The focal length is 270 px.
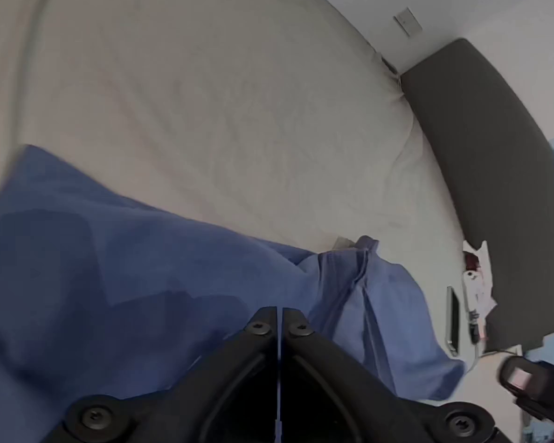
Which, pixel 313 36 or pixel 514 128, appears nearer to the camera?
pixel 313 36

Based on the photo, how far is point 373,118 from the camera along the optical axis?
0.536 m

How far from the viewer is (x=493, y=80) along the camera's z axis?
0.828m

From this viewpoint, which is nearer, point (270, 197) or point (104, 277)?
point (104, 277)

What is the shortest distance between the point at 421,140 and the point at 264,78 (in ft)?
2.876

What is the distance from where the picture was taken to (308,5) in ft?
2.019

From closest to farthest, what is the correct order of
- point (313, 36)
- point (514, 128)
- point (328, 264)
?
point (328, 264), point (313, 36), point (514, 128)

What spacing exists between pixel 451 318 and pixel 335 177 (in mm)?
425

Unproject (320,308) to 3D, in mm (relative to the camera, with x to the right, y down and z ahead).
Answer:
(31, 64, 188)

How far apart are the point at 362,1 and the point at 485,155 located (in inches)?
36.47

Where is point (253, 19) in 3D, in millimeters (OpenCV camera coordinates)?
(-38, -306, 326)

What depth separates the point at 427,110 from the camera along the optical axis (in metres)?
1.102

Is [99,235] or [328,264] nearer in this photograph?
[99,235]

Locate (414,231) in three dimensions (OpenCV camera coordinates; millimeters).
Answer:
(258, 24, 457)

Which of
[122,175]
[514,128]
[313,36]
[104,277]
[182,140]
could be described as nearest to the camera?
[104,277]

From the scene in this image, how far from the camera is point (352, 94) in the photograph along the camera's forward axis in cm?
49.9

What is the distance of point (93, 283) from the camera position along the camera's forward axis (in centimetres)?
11.1

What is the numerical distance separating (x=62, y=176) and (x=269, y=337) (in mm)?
130

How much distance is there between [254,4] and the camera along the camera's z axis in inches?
13.96

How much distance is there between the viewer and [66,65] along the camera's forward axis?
120mm

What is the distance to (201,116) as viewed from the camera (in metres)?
0.195

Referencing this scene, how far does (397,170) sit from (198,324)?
0.494 m

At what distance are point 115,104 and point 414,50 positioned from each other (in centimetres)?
161.3
